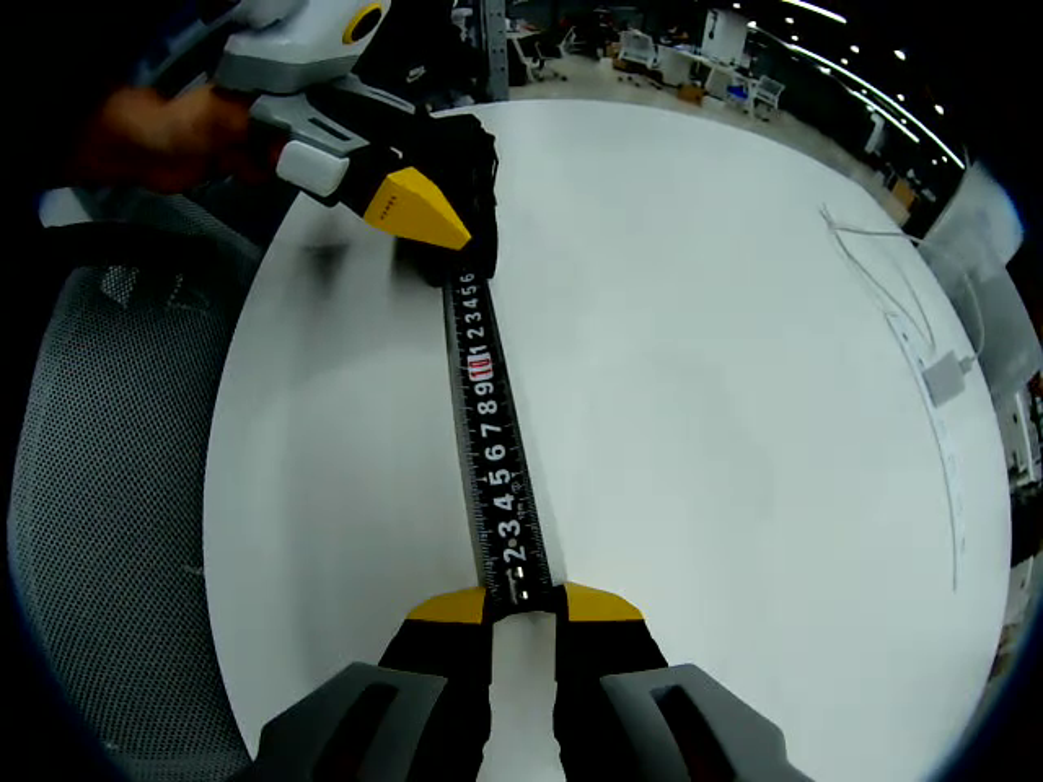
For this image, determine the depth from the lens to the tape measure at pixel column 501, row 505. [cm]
About 11.4 cm.
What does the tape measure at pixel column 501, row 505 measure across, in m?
I'd put it at 0.023 m.
